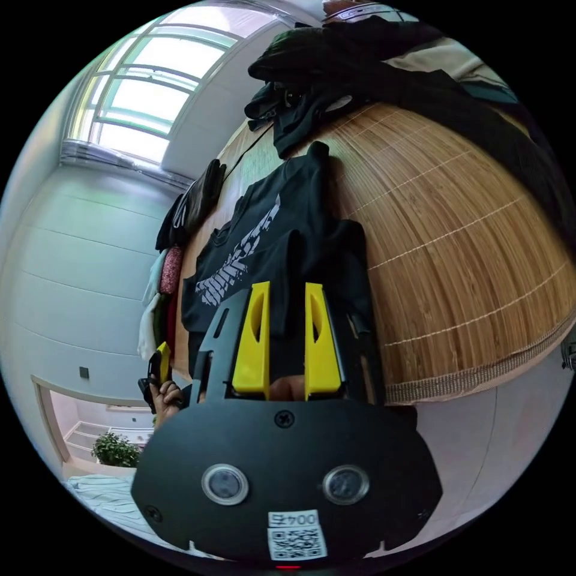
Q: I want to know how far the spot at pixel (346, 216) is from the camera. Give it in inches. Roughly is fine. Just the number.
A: 7
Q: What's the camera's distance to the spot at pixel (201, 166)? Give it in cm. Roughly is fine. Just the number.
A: 164
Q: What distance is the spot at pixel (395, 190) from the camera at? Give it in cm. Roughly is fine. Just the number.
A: 13
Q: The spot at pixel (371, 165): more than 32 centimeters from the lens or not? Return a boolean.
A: False
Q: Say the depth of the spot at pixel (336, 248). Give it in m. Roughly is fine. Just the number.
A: 0.16
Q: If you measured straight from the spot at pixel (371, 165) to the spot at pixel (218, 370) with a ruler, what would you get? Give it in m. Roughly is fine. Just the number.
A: 0.24
